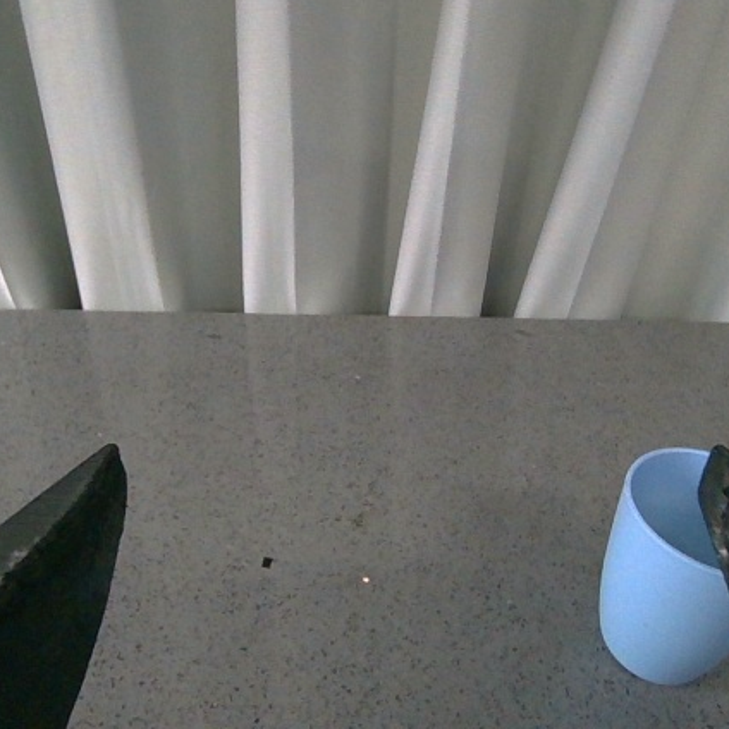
Using the gripper's own axes, the move from the fingertips to the cup @ (669, 616) is 13.9 centimeters to the right, 19.6 centimeters down and 12.2 centimeters forward.
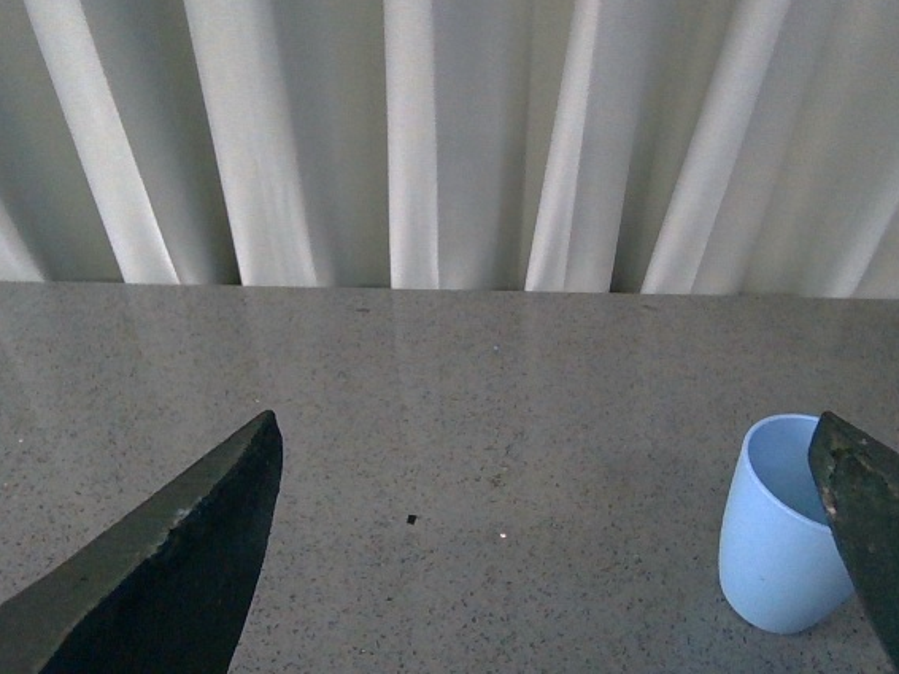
Using the gripper's own axes, the move from the fingertips to the cup @ (783, 574) is 13.9 centimeters to the right, 19.9 centimeters down and 12.2 centimeters forward.
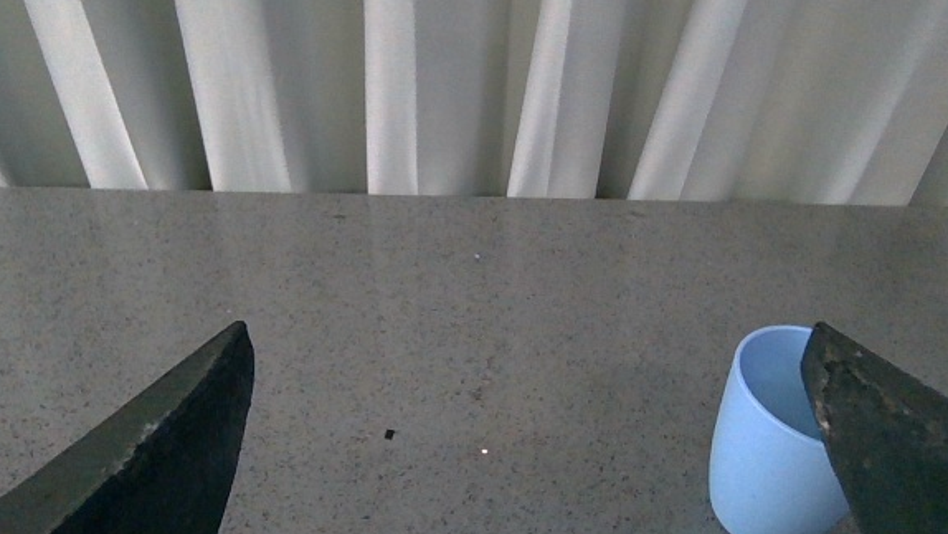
Using the gripper's own axes, the move from the fingertips to the cup @ (778, 496) is 14.1 centimeters to the right, 20.2 centimeters down and 12.1 centimeters forward.
